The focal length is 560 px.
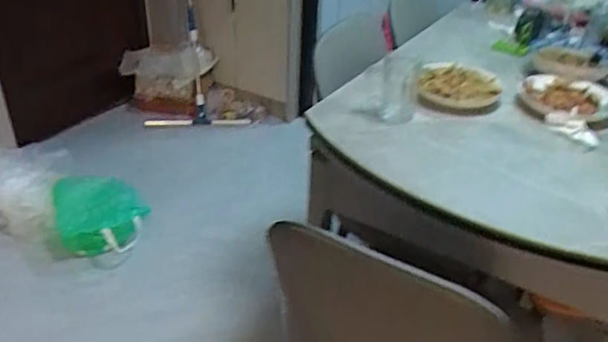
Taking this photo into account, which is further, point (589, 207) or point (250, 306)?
point (250, 306)

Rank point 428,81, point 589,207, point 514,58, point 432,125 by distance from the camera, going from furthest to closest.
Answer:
point 514,58, point 428,81, point 432,125, point 589,207

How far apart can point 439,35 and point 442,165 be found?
0.613m

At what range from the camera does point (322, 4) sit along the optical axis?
9.028ft

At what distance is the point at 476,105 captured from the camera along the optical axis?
1191 mm

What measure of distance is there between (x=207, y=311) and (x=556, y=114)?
113.8cm

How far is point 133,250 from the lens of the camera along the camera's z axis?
5.994 feet

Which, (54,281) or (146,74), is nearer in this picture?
(54,281)

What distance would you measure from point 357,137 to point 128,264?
1046mm

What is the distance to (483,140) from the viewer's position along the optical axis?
1.072 m

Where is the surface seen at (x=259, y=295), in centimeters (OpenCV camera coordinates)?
(-13.9, 39.2, 177.9)

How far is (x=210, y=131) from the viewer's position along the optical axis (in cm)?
259.7

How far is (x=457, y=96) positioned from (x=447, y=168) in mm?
233

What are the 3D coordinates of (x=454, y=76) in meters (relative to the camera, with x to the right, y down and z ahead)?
(0.340, -0.213, 1.276)

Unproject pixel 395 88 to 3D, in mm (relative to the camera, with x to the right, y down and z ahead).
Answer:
(183, -166, 1132)

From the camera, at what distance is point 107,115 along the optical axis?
2561 millimetres

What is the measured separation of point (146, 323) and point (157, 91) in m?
1.184

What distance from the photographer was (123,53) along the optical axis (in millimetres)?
2648

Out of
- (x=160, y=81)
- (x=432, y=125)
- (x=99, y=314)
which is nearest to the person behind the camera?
(x=432, y=125)

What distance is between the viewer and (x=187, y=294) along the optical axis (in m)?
1.769

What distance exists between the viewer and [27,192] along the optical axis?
183.3 cm

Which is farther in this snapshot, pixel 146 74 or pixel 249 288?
pixel 146 74

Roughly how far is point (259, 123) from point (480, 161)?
165.3 cm
